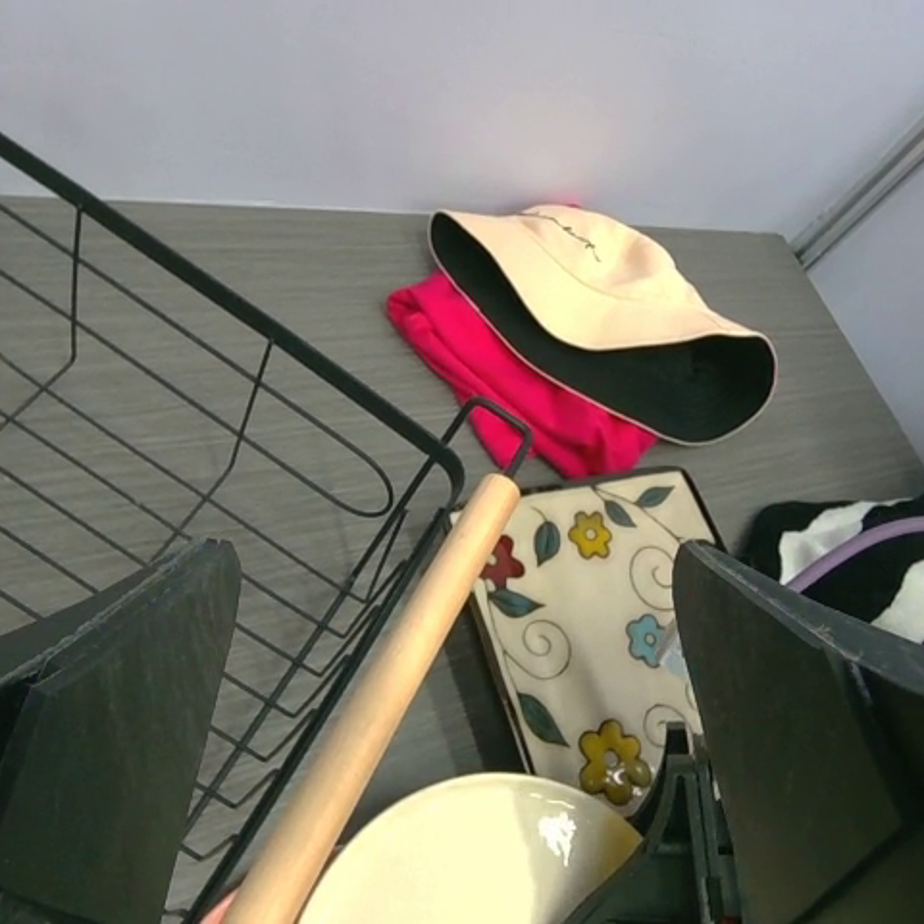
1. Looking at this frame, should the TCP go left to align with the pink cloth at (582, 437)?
No.
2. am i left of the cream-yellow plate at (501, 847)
Yes.
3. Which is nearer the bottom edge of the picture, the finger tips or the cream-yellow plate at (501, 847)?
The cream-yellow plate at (501, 847).
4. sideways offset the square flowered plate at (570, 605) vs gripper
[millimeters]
Right 68 millimeters.
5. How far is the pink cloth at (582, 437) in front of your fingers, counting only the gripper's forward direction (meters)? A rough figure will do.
0.30 meters.
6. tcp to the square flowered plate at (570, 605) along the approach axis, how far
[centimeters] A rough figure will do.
16 centimeters.
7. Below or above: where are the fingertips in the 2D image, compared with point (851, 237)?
Below.
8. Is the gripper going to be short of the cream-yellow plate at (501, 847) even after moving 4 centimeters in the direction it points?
No.
